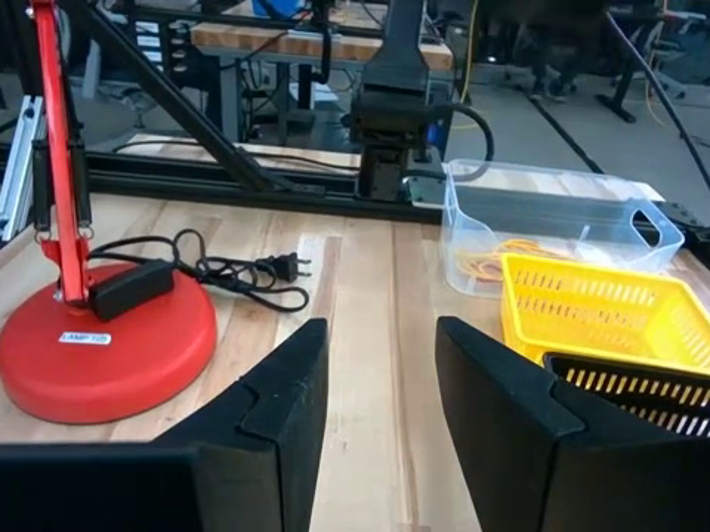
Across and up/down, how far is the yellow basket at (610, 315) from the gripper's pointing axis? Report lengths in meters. 0.216 meters right; 0.132 meters down
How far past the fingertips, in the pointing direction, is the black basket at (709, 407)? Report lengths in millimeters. 168 millimeters
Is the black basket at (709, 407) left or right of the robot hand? right
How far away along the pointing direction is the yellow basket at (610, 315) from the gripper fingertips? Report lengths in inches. 10.8 inches
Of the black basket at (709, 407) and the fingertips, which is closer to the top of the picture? the fingertips
